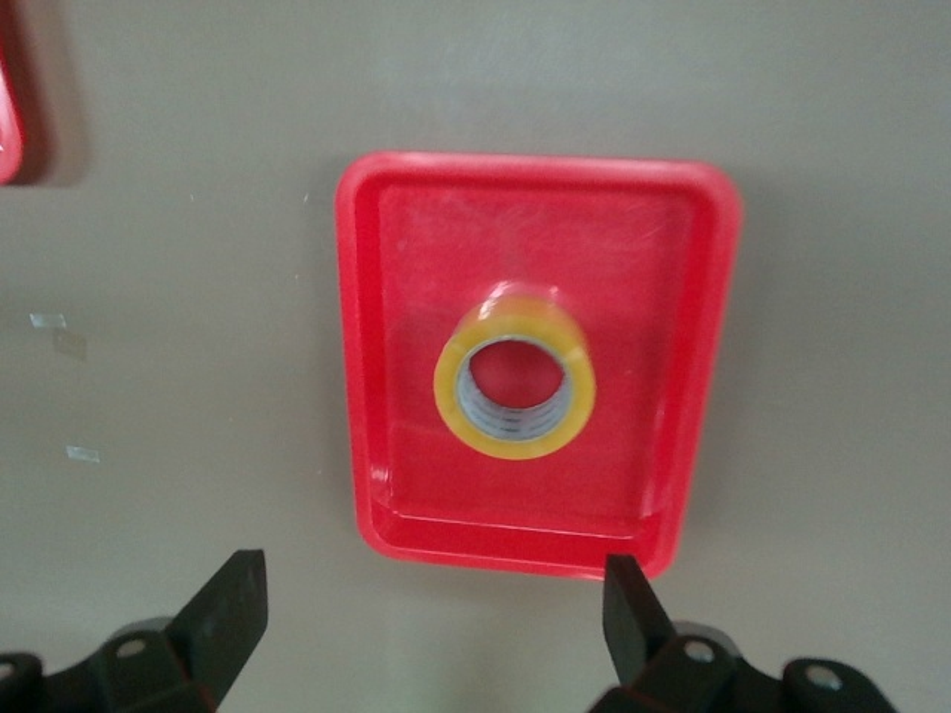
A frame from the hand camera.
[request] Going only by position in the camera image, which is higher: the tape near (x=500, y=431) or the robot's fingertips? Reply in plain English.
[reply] The tape near (x=500, y=431) is higher in the camera image.
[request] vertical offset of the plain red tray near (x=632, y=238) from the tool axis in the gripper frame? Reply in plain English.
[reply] In the end effector frame, the vertical misalignment between the approach axis and the plain red tray near (x=632, y=238) is 11.5 centimetres up.
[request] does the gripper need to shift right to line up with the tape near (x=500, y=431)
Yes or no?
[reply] yes
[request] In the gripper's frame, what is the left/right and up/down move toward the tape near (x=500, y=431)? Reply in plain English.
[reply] The alignment correction needed for the tape near (x=500, y=431) in the gripper's frame is 2.8 centimetres right and 2.4 centimetres down.
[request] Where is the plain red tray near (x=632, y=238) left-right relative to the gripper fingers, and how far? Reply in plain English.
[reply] The arm's lateral step to align the jaws with the plain red tray near (x=632, y=238) is 11.9 centimetres right.
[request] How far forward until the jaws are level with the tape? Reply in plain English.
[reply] In the gripper's forward direction, the gap from the tips to the tape measures 25.9 centimetres.
